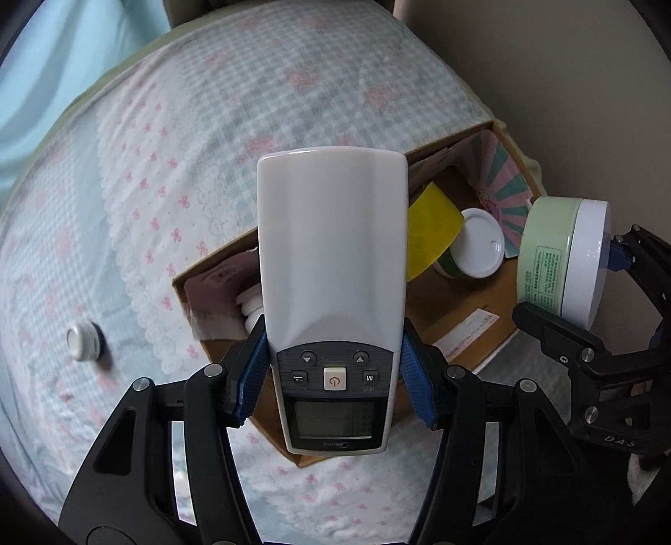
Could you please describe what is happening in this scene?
A black gripper with blue pads holds a white handheld device with a small screen above an open cardboard box. The box sits on a patterned patchwork cloth and contains a yellow item and some white-lidded containers. Another gripper on the right holds a pale green container with a white lid.

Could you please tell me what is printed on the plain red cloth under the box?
The cloth isn't plain red; it's pale blue and white with pink flowers and checks.

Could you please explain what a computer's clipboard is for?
It temporarily holds copied or cut content so that it can be pasted elsewhere.

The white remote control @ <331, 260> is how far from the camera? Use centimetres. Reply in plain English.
The camera is separated from the white remote control @ <331, 260> by 9.0cm.

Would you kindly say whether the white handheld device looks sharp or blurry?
It looks fairly sharp.

